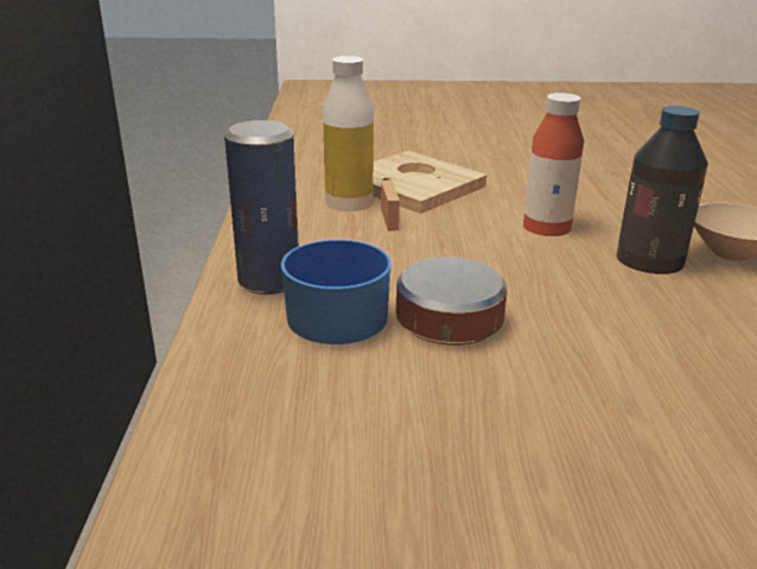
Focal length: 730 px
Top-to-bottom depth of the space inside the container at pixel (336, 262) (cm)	4
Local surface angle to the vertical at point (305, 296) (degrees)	2
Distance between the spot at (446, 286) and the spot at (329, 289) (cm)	9
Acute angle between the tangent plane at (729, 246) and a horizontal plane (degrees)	52
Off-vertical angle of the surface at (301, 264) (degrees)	2
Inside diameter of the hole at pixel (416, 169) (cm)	4
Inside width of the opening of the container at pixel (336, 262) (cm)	8
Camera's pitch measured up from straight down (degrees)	62
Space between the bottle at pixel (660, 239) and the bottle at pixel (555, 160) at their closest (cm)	5
